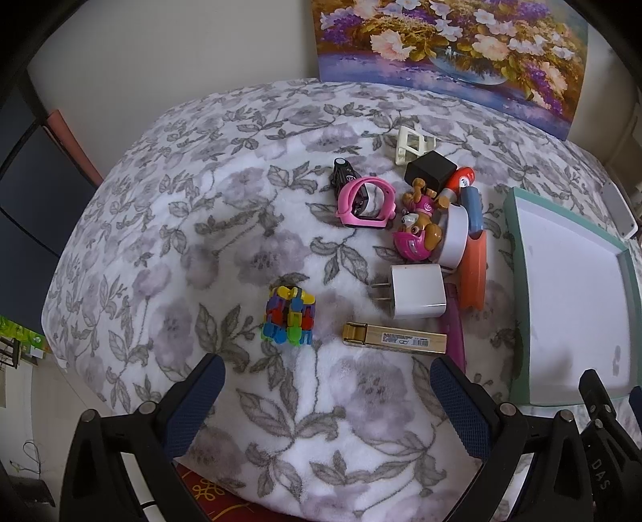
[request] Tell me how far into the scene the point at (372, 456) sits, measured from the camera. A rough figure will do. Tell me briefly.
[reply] The camera is 15 cm from the point at (372, 456).
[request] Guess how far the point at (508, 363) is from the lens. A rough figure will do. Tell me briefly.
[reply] Roughly 17 cm from the viewpoint.
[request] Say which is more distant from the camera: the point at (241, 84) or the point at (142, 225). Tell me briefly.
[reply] The point at (241, 84) is more distant.
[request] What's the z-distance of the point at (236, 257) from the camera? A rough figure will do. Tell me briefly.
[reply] That's 24 cm.
